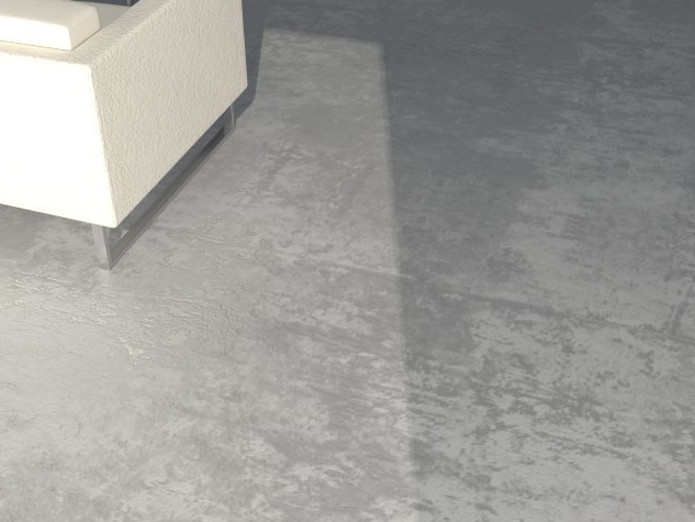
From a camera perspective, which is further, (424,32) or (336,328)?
(424,32)

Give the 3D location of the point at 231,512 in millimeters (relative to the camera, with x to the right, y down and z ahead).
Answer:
(-223, 480, 1876)

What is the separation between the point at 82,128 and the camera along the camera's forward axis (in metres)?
2.20

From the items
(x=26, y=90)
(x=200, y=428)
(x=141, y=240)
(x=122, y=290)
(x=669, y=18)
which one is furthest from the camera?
(x=669, y=18)

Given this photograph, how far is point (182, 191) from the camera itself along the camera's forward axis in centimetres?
277

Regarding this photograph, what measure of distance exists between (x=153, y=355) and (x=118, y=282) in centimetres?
30

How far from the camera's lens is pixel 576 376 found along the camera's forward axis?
2.17 m

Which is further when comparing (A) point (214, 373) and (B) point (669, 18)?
(B) point (669, 18)

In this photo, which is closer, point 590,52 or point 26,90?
point 26,90

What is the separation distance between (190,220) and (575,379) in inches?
43.7

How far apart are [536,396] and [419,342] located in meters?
0.29

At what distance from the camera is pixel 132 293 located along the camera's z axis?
2.40 meters

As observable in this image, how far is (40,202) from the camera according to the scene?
7.86 feet

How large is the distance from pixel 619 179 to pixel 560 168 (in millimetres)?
166

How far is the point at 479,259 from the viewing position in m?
2.51

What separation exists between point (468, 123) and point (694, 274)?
90cm

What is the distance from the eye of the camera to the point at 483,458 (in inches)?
78.2

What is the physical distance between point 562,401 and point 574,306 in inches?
12.8

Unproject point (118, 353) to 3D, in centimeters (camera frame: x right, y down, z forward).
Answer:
(-53, 21, 223)

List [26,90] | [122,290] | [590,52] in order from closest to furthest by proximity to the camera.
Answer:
[26,90] → [122,290] → [590,52]

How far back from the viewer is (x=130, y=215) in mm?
2676

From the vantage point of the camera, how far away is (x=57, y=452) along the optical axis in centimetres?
199

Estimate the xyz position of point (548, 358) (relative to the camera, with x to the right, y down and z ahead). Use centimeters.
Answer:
(45, 22, 222)
